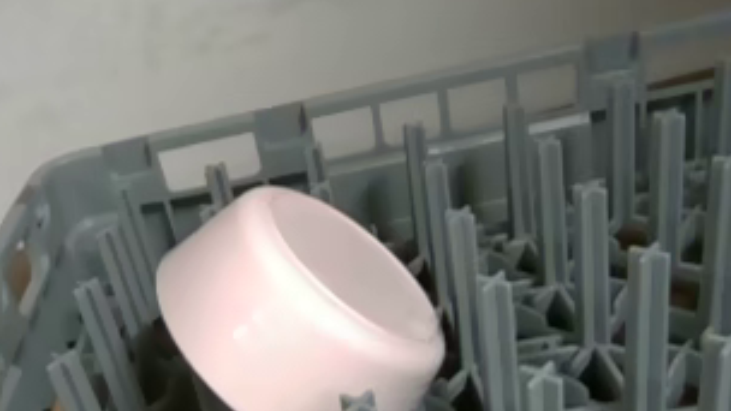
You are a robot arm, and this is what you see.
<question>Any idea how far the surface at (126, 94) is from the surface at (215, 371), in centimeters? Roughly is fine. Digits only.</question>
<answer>38</answer>
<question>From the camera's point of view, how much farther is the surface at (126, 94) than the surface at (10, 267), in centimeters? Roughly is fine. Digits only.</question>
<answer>22</answer>
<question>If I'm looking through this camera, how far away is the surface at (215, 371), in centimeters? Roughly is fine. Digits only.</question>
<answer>27</answer>
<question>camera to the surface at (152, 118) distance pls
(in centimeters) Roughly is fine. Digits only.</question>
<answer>60</answer>
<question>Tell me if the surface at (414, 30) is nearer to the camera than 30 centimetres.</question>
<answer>No</answer>
